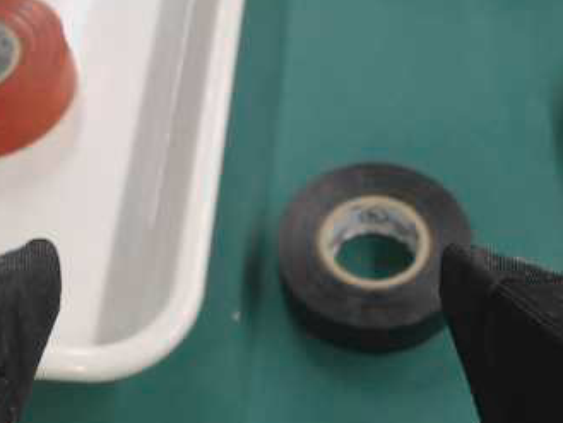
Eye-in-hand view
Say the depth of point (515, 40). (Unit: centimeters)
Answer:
44.3
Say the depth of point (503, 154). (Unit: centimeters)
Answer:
41.1
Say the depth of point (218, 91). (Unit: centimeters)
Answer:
37.8
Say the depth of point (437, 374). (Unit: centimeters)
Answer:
36.0
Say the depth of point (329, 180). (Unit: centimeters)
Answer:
38.5
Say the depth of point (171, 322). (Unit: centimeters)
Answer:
32.6
